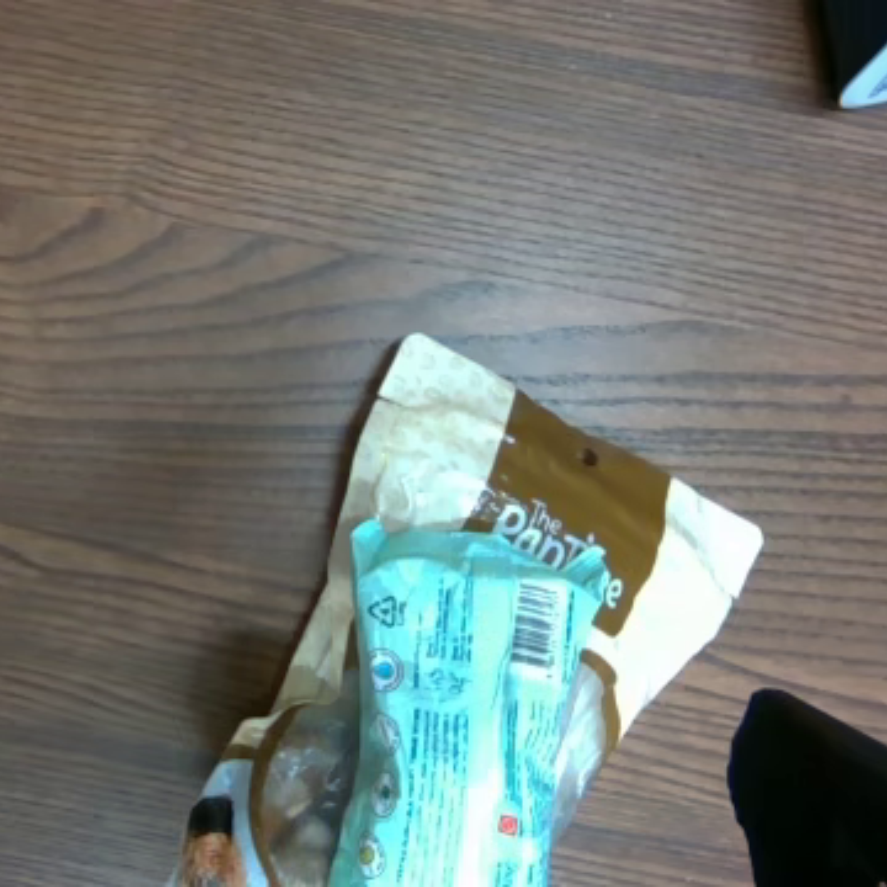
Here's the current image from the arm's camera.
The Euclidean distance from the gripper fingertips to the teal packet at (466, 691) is 15.4cm.
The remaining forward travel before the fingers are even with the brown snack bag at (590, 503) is 16.1cm.
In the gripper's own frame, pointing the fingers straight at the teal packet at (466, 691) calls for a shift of 4.0cm right and 9.9cm down.
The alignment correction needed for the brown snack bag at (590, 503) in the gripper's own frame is 8.6cm right and 6.3cm down.
